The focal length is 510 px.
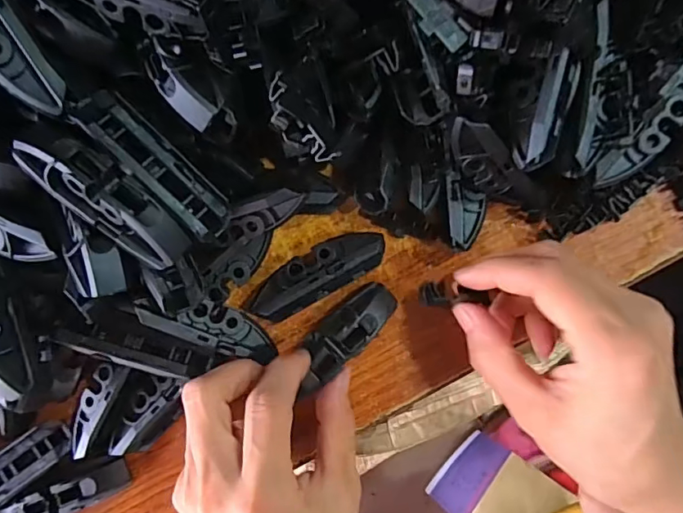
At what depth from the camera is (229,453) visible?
7.82 inches

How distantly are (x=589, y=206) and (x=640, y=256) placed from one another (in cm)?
3.7

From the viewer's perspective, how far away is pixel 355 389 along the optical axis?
0.843 ft

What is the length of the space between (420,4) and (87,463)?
9.92 inches

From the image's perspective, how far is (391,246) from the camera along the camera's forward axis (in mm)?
260

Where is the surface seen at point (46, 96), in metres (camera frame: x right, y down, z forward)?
(-0.112, -0.060, 0.189)

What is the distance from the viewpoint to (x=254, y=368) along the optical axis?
22.5 centimetres

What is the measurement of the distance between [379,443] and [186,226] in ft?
1.057

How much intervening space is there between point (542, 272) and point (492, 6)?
98mm

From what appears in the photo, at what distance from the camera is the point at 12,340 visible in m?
0.205

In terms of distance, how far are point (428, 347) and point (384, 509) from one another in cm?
67.7

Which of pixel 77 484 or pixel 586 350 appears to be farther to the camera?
pixel 77 484

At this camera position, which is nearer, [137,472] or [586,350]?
[586,350]

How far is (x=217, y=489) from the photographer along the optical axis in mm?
192

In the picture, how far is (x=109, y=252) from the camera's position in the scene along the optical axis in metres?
0.198

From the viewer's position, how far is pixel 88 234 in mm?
195

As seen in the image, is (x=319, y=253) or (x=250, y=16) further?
(x=319, y=253)

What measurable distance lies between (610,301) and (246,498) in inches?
6.09

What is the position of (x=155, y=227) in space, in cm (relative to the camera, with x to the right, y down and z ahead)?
(-7.2, -1.1, 19.3)

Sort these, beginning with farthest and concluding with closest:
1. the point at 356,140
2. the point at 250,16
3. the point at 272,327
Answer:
the point at 272,327, the point at 356,140, the point at 250,16

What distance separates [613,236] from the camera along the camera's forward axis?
0.836ft

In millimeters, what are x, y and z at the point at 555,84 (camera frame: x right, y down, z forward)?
(82, -66, 201)

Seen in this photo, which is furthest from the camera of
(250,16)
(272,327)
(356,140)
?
(272,327)
